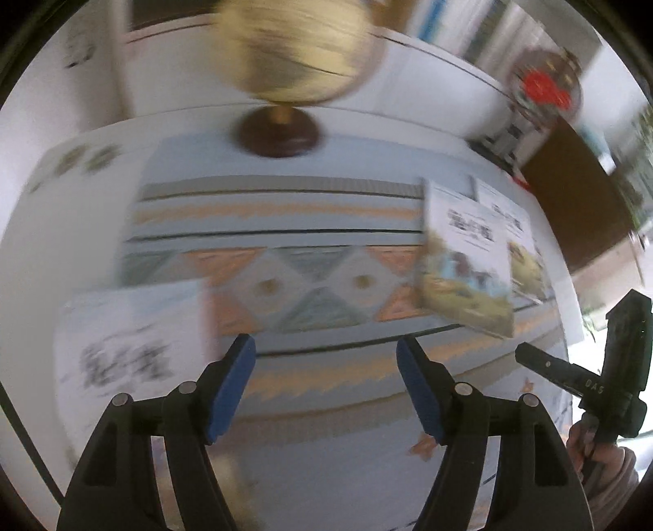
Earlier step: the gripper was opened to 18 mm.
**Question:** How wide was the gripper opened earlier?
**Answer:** 18 mm

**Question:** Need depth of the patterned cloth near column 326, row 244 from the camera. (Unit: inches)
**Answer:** roughly 10.9 inches

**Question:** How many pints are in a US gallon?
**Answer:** 8 pints

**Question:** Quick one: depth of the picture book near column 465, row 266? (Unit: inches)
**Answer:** roughly 12.1 inches

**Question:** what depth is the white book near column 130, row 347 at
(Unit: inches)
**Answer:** roughly 6.6 inches

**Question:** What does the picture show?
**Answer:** A fisheye view of a white table with a patterned cloth, some thin books and a globe, with dark gripper fingers in front and a hand holding another black device at the right.

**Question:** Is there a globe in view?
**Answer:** Yes, at the top.

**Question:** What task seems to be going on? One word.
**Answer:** Tidying

